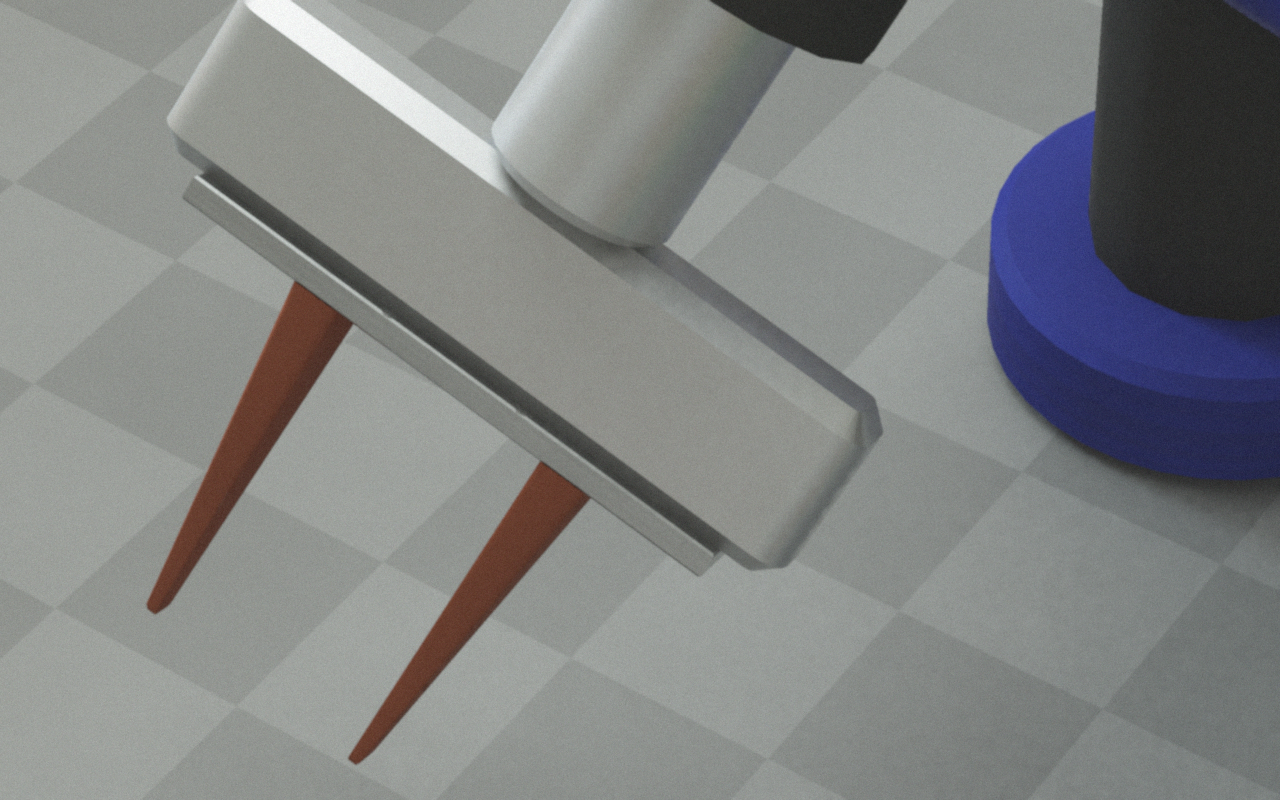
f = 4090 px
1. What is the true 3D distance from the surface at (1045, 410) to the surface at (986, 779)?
119 millimeters
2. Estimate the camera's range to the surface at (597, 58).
801 millimeters
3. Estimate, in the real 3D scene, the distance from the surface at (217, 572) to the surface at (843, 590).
155 millimeters
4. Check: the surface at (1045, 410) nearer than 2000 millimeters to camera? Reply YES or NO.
YES
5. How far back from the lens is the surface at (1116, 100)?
996 millimeters
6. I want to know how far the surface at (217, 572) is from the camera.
1012 millimeters
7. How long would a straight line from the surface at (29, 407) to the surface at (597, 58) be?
304 millimeters
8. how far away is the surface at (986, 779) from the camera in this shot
958 millimeters
